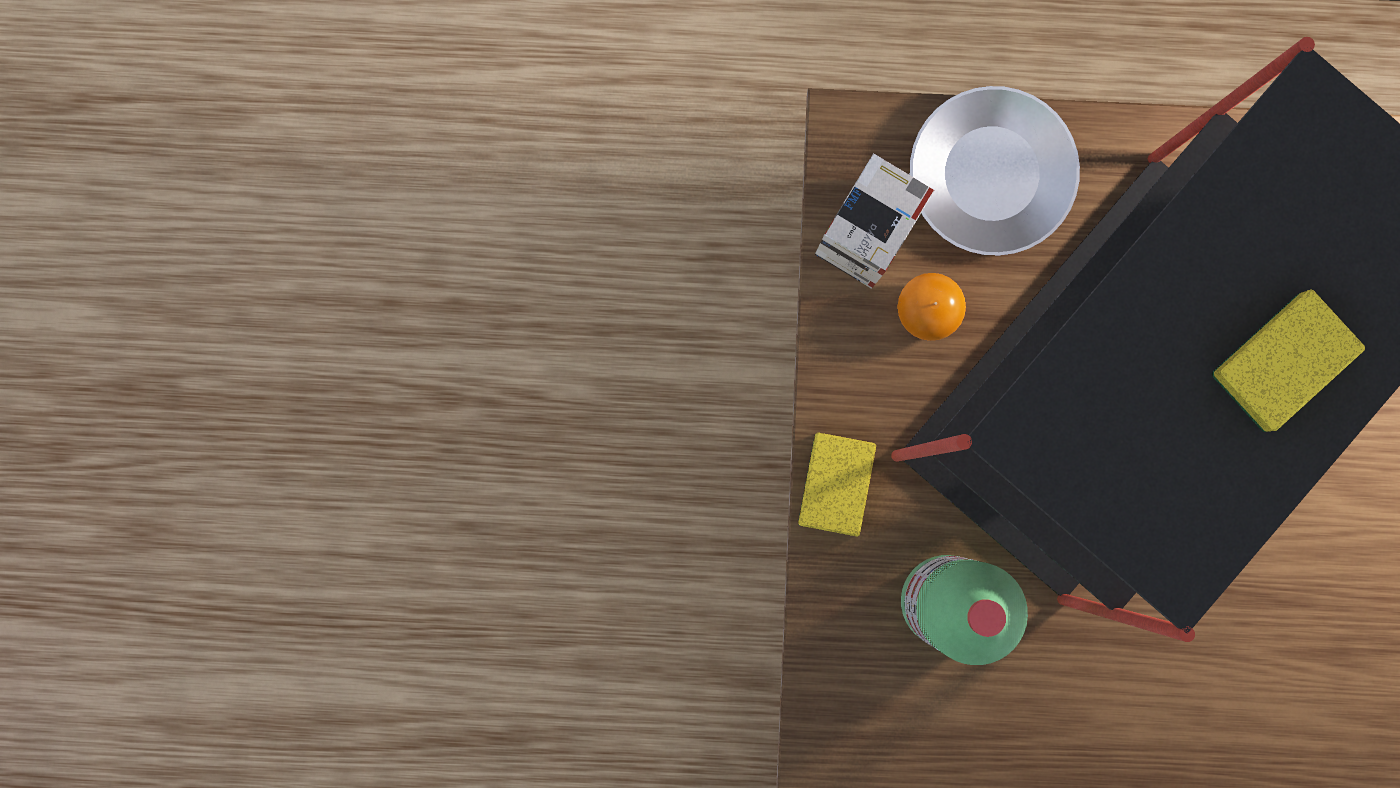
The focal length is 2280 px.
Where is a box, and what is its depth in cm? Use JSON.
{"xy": [874, 221], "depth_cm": 202.8}
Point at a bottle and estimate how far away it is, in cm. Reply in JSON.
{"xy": [965, 608], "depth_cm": 189.7}
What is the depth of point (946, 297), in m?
2.136
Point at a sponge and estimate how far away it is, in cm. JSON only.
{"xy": [1288, 361], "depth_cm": 160.1}
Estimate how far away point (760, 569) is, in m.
2.825
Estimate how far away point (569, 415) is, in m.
2.833
